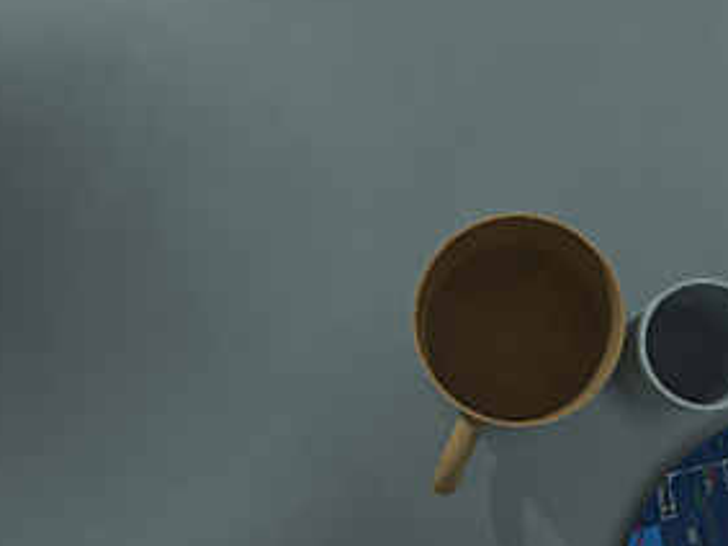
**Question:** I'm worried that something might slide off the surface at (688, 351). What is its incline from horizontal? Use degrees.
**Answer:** 0°

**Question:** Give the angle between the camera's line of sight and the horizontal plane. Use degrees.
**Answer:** 81°

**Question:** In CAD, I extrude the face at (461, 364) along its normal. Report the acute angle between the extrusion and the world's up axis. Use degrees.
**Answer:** 0°

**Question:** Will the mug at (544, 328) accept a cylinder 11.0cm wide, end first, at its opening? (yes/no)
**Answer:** no

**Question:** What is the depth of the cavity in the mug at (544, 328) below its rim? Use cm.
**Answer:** 6.9cm

